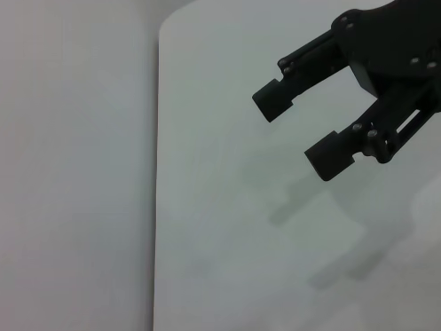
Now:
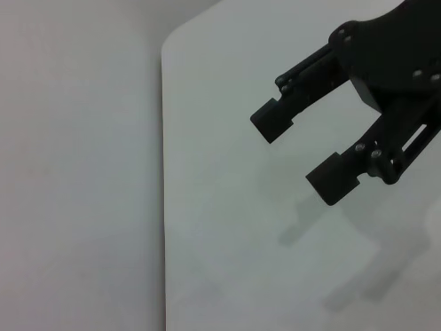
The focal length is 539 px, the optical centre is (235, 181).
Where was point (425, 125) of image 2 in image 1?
[418, 110]
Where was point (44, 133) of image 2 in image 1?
[43, 104]
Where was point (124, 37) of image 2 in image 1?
[124, 16]
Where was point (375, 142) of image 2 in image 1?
[371, 123]
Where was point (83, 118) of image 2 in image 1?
[81, 93]
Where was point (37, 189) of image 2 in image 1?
[35, 158]
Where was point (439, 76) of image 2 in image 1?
[435, 64]
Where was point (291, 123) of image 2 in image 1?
[291, 104]
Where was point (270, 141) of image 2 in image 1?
[269, 120]
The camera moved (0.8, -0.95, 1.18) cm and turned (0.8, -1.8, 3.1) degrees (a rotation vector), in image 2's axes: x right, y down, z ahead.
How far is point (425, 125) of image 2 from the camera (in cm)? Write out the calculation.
Match in image 1: (418, 110)
Lens distortion: small
Without the rotation = (418, 110) rotated by (-0.8, 1.8, -3.1) degrees = (433, 107)
Shift in y = 107 - 125 = -18 px
Pixels from centre = 107 - 181 = -74 px
Depth = (focal length · move down - pixels from centre · move ahead) / shift = (539 · (-0.95) - (-74) · 1.18) / (-18) = (-512.05 - (-87.32)) / (-18) = -424.73 / (-18) = 23.6 cm
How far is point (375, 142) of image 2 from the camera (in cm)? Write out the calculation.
Match in image 1: (371, 123)
Lens distortion: small
Without the rotation = (371, 123) rotated by (-0.8, 1.8, -3.1) degrees = (386, 122)
Shift in y = 122 - 142 = -20 px
Pixels from centre = 122 - 181 = -59 px
Depth = (focal length · move down - pixels from centre · move ahead) / shift = (539 · (-0.95) - (-59) · 1.18) / (-20) = (-512.05 - (-69.62)) / (-20) = -442.43 / (-20) = 22.1 cm
